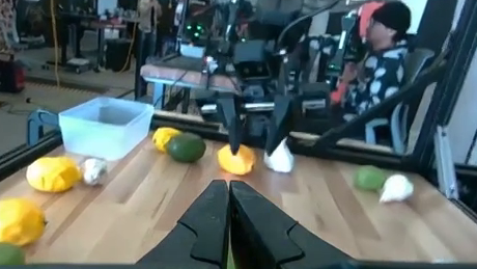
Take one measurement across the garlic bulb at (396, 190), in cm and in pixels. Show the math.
Actual size ≈ 4.4 cm
Opposite edges: (396, 175), (396, 200)
Apparent size = 200 - 175 = 25 px
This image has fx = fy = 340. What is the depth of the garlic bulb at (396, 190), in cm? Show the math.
Distance = focal length · actual size / apparent size = 340 · 4.4 / 25 = 59.8 cm
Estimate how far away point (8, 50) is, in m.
4.402
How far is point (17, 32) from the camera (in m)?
4.494
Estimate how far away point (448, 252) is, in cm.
44.2
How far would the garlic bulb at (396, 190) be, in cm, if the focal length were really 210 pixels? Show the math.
Distance = focal length · actual size / apparent size = 210 · 4.4 / 25 = 37.0 cm
